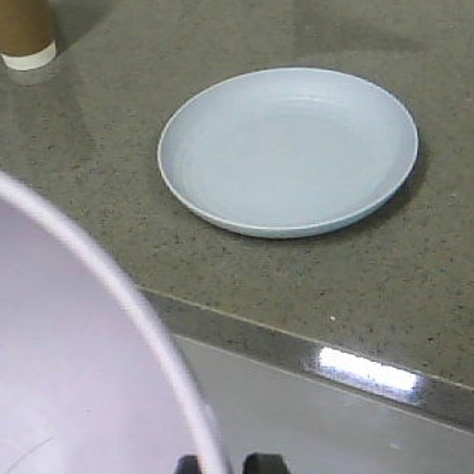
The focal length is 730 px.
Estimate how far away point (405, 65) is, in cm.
74.2
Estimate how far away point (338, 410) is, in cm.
58.8
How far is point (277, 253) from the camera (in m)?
0.587
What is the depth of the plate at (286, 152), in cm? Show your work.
Actual size ≈ 21.8 cm
Edge pixels: (159, 152), (416, 152)
Apparent size = 416 − 159 = 257 px
Distance from the camera = focal length × actual size / apparent size = 730 × 21.8 / 257 = 61.9 cm
